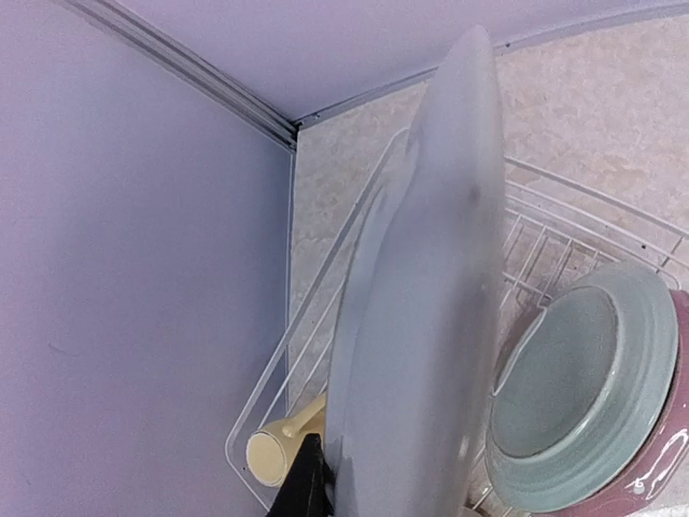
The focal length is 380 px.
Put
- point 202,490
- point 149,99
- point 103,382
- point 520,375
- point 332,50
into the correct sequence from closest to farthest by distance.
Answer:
point 520,375 < point 103,382 < point 202,490 < point 149,99 < point 332,50

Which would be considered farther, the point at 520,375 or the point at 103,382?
the point at 103,382

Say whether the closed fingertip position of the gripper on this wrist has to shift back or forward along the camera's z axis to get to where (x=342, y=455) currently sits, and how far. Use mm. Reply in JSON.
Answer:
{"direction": "back", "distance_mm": 24}

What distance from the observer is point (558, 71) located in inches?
15.22

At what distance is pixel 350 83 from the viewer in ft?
1.827

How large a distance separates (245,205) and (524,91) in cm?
41.9

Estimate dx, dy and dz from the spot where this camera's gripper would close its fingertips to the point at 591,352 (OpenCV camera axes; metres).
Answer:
(0.149, 0.006, 0.100)

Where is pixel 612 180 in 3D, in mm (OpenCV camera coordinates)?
(281, -84, 328)

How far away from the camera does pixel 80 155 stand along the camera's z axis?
0.337 metres

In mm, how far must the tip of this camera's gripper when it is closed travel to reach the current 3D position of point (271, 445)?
272

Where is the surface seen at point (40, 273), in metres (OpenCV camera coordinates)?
(-0.296, 0.013, 0.287)

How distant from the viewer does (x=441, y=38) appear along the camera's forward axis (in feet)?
1.498

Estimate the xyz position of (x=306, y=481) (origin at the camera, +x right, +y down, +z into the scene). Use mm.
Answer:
(-8, 44, 66)

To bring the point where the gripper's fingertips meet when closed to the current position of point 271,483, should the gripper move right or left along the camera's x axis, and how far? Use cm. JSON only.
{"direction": "left", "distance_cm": 7.1}

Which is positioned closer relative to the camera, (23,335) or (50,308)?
(23,335)

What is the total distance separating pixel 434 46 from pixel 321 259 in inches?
13.56

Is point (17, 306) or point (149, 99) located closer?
point (17, 306)

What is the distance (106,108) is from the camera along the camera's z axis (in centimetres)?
36.7

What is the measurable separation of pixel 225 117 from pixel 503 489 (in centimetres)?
57.9

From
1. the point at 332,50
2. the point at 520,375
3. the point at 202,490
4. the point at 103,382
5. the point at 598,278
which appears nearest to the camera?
the point at 598,278

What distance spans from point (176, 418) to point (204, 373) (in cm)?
6.9

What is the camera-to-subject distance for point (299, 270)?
1.756 feet

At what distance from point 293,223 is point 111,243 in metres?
0.272

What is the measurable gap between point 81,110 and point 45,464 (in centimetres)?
37.6

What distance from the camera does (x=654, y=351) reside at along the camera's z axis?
15.7cm

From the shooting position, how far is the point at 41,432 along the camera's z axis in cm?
25.1

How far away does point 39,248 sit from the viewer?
0.289m
